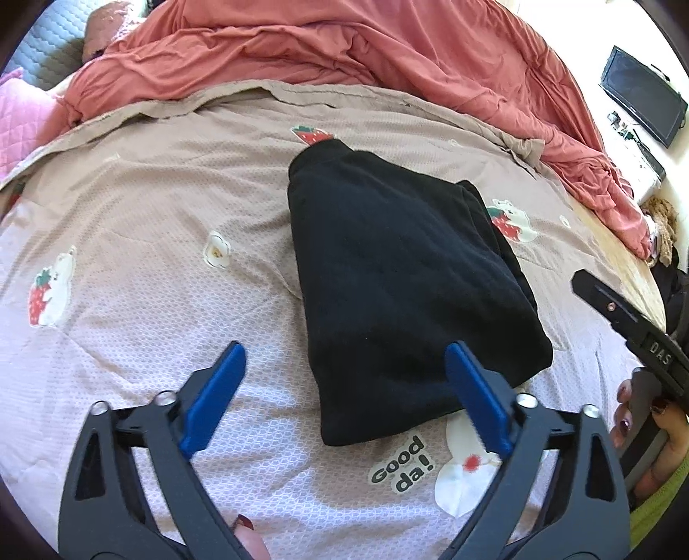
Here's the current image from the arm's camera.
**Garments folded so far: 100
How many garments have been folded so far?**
So far, 100 garments have been folded.

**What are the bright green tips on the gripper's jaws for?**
The tips are blue, not green.

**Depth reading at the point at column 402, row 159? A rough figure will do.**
Measured from the camera, the point at column 402, row 159 is 34cm away.

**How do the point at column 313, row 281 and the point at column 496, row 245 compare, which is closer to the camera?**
Depth-wise, of the point at column 313, row 281 and the point at column 496, row 245, the nearer is the point at column 313, row 281.

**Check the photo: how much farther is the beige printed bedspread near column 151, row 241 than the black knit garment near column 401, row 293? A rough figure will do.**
The beige printed bedspread near column 151, row 241 is more remote from the camera than the black knit garment near column 401, row 293 by 4cm.

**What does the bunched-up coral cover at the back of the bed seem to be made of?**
Soft woven fabric.

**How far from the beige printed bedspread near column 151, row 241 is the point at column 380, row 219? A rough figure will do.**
Going straight from the point at column 380, row 219 to the beige printed bedspread near column 151, row 241 covers 21cm.

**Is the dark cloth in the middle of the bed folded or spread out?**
Folded.

